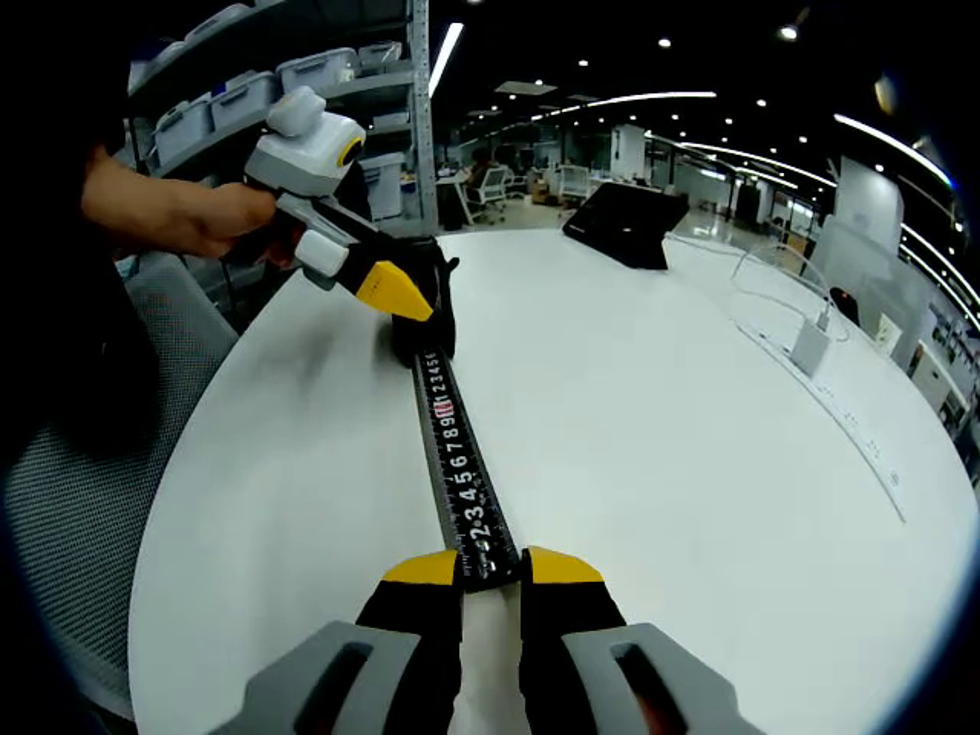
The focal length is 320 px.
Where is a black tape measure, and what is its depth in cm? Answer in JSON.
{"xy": [470, 516], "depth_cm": 12.5}
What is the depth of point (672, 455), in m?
0.168
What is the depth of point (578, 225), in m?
0.547
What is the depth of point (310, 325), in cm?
31.5
